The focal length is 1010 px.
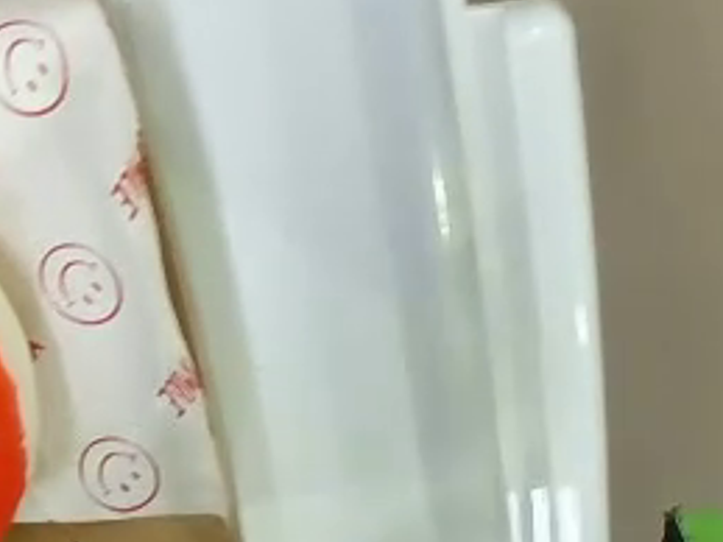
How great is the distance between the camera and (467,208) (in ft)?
0.574

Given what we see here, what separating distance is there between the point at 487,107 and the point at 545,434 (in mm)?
60

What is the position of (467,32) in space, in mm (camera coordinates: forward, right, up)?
(151, 16, 36)

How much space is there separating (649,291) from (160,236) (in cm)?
9.3

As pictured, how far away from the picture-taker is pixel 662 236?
185mm

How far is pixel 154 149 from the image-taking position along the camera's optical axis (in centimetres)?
17.7

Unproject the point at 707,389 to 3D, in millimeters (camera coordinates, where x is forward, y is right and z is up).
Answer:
(198, 71, -24)

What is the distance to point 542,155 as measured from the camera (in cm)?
15.7

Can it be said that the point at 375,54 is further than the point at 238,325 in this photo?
No

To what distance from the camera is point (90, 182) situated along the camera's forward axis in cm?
18.0

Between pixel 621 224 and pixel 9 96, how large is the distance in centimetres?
11.5

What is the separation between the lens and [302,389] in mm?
194

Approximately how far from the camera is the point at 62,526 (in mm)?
211

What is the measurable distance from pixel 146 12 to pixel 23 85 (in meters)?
0.027

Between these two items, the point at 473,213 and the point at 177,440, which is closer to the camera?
the point at 473,213

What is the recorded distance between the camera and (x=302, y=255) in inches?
7.22

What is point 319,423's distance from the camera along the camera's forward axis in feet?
0.645

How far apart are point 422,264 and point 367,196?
0.016 m

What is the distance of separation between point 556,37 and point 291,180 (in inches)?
2.15

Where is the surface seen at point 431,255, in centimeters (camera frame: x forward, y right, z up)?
(18.0, 1.2, 0.3)

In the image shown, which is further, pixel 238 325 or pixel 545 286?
pixel 238 325
